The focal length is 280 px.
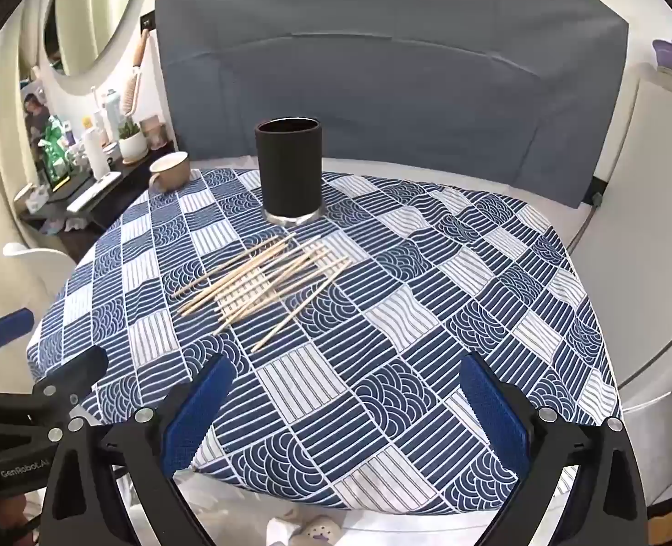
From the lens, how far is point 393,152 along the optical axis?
61.7cm

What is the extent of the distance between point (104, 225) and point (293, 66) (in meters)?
0.557

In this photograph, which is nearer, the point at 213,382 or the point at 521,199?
the point at 213,382

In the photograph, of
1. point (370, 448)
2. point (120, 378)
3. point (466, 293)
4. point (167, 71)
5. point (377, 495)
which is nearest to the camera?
point (377, 495)

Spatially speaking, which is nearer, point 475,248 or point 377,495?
point 377,495

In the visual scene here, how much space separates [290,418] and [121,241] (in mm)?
484

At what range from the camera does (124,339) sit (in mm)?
307

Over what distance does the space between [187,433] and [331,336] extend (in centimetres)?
26.4

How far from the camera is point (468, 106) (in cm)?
49.0

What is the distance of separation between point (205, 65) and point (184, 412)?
747 millimetres

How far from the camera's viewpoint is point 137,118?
0.603m

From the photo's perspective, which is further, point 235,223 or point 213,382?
point 235,223

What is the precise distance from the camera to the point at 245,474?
0.213 meters

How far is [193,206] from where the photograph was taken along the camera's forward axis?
525mm

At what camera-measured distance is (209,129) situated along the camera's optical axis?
2.060 feet

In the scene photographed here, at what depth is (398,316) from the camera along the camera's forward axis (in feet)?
1.115

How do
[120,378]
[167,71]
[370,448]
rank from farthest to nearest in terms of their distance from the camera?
[167,71] → [120,378] → [370,448]

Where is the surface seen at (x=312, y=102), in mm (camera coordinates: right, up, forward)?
(-55, 386, 553)

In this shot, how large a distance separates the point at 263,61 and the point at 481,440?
771mm

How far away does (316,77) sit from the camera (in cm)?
50.8

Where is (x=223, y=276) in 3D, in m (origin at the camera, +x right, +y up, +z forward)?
(-0.165, -0.005, 0.392)

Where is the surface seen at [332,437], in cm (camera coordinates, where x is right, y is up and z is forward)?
(-0.5, -16.2, 24.6)

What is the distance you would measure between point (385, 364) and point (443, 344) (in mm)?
80
